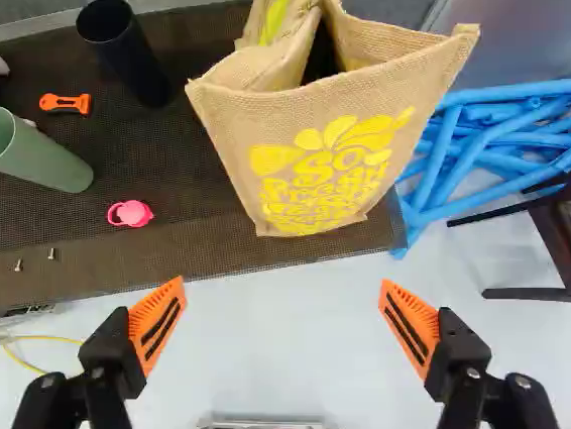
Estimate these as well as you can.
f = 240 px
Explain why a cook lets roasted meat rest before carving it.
Resting lets the juices settle back into the meat so that less runs out when it is cut.
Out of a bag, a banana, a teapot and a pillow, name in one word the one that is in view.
Bag
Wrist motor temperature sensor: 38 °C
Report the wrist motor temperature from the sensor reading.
38 °C
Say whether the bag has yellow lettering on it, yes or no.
Yes, the bag has yellow lettering on its front.
More than 200 millimetres between the camera and the bag at (x=320, y=159)?
yes
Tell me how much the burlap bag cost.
Can't tell from the photo.
